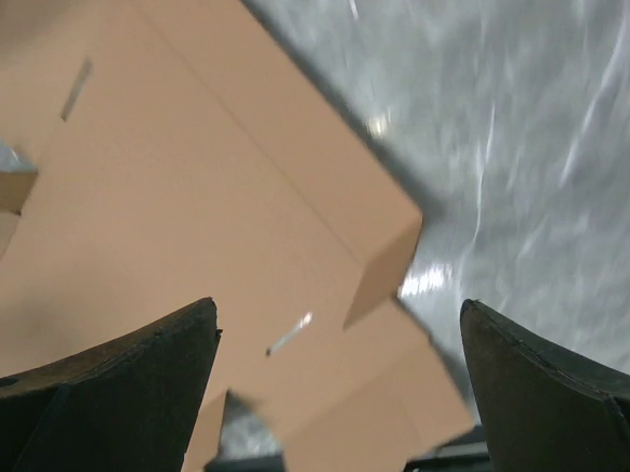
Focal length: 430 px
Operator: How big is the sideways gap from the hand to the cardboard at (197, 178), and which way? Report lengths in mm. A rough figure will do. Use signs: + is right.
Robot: -113
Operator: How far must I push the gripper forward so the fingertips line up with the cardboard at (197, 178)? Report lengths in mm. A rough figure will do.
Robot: 168
